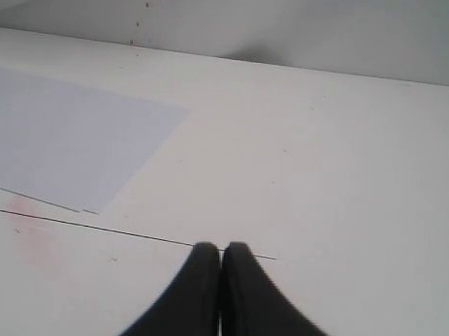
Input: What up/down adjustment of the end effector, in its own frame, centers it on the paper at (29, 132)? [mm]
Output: 66 mm down
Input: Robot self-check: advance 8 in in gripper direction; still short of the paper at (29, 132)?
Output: Yes
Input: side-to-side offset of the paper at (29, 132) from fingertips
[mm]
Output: 190 mm left
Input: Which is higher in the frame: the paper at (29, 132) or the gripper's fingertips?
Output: The paper at (29, 132)
